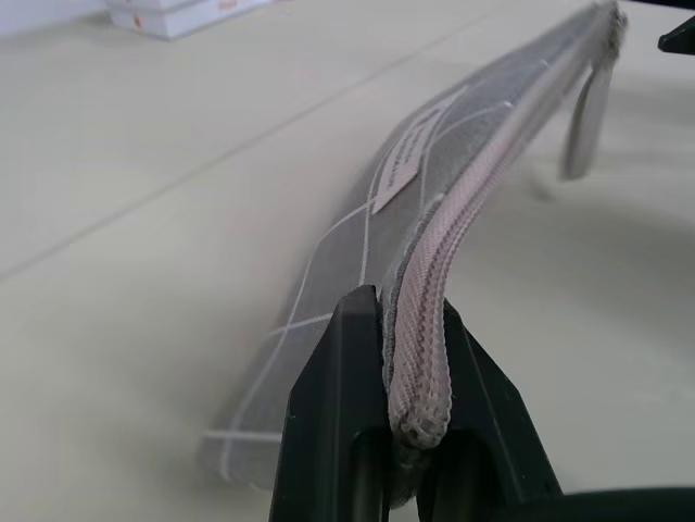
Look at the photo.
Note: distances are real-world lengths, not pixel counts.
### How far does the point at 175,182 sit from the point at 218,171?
2.7 cm

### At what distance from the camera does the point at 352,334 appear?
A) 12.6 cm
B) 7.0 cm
B)

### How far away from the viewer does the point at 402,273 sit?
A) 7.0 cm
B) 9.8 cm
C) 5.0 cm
A)

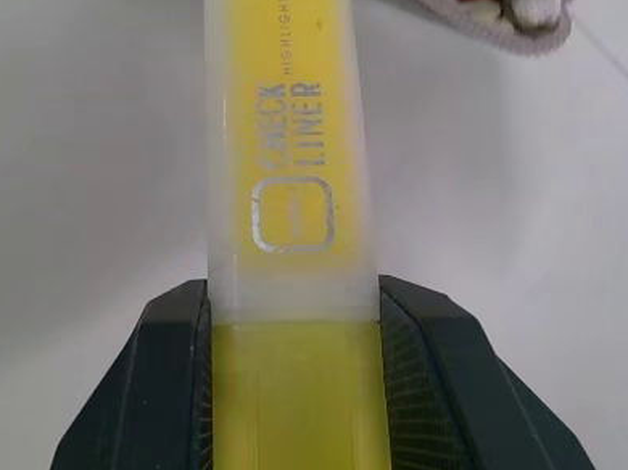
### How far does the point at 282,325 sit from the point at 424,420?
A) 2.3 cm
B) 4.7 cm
A)

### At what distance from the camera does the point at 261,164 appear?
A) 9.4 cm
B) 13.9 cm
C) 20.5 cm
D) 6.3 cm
A)

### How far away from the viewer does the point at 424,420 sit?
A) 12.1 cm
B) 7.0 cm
B)

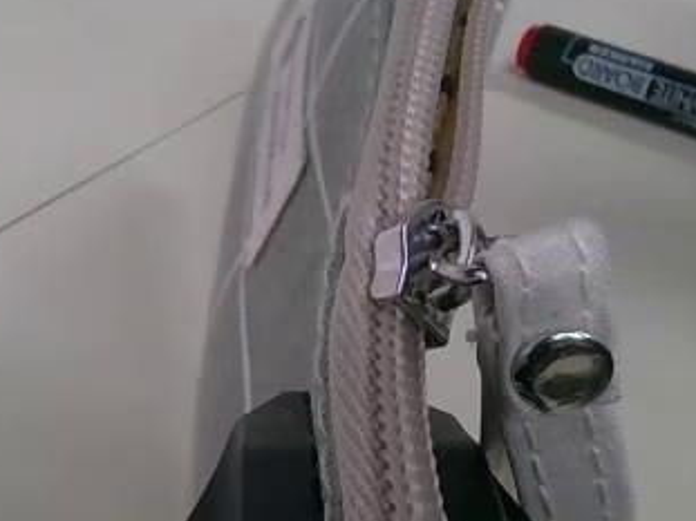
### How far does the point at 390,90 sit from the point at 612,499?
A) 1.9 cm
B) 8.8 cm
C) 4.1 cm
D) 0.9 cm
C)

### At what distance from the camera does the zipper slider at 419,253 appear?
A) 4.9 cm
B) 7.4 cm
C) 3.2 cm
B)

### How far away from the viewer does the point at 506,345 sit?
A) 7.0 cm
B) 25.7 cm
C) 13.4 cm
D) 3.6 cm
A)

